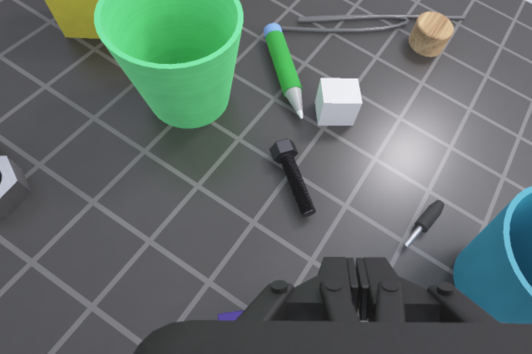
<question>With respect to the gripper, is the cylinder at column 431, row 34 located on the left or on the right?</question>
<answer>right</answer>
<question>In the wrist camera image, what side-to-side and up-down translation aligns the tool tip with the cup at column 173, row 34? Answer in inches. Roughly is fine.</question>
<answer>4 to the left; 3 up</answer>
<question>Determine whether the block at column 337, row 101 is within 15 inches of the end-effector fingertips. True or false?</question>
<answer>true</answer>
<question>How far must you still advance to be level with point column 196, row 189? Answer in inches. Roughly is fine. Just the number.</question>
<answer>5</answer>
